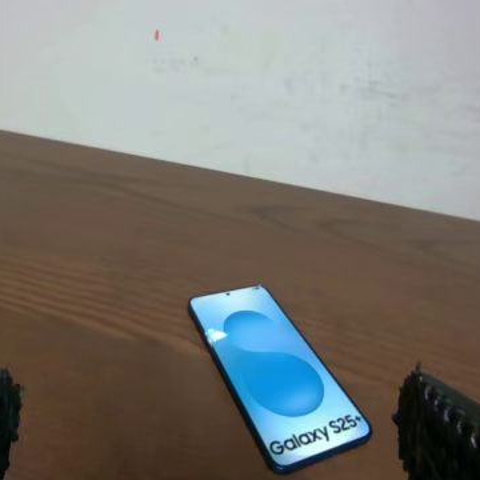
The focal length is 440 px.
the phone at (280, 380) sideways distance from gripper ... 5 centimeters to the right.
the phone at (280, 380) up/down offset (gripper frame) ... 15 centimeters down.
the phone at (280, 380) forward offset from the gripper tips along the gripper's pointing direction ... 16 centimeters.
